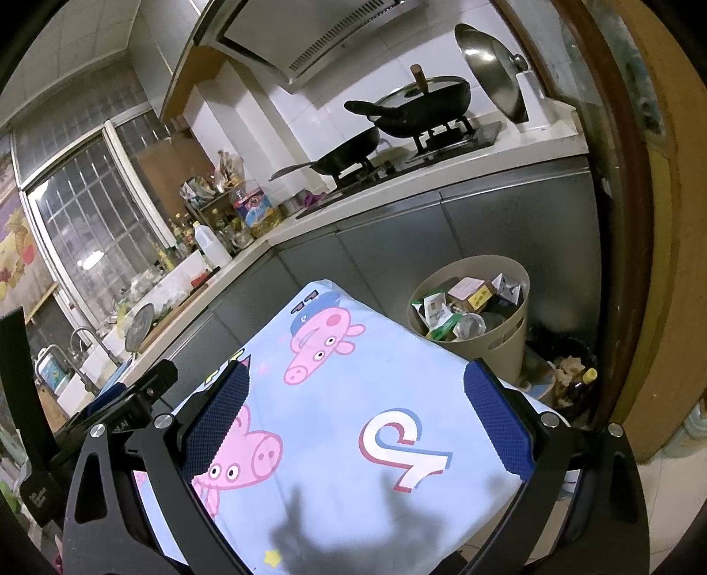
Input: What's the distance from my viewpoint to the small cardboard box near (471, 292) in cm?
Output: 40.9
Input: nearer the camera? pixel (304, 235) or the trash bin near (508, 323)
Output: trash bin near (508, 323)
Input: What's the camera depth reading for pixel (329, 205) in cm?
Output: 88.0
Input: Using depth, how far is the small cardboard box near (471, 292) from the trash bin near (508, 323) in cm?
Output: 9.7
